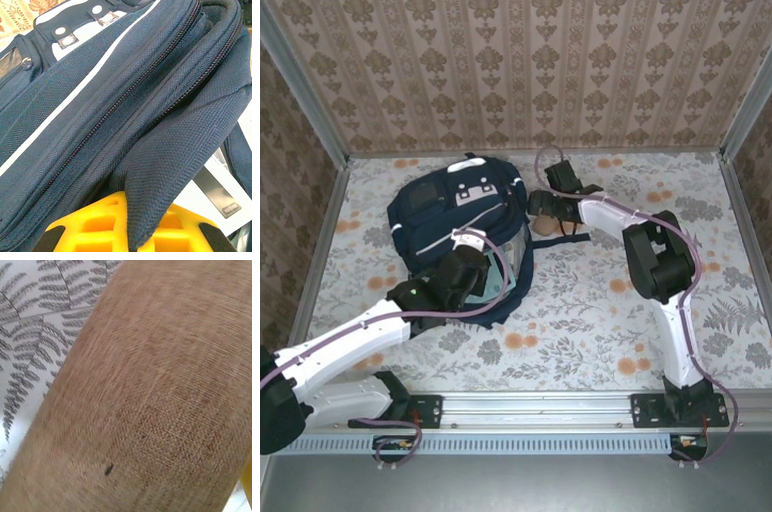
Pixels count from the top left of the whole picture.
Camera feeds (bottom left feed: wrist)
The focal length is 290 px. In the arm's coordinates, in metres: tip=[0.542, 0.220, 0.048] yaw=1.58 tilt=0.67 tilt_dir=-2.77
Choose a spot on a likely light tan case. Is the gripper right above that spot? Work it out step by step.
Likely light tan case: at (177, 390)
Where the gripper would land: (92, 455)
Gap right in the image ≈ 0.027 m
Gap up in the image ≈ 0.020 m
Image right, in the arm's axes = (cos(yaw), sin(yaw)) = (cos(1.58), sin(1.58)) = (-0.009, 1.000)
Image up, in the arm's axes = (-sin(yaw), cos(yaw)) = (-1.000, -0.009)
Move = gap right · image right + gap up · image up = 0.027 · (-0.009, 1.000) + 0.020 · (-1.000, -0.009) = (-0.020, 0.027) m
New position = tip + move = (0.542, 0.220) + (-0.020, 0.027) = (0.522, 0.247) m
Distance to move = √((-0.020)² + 0.027²) = 0.034 m
Lined up (within 0.02 m)? 0.034 ≥ 0.02, so no
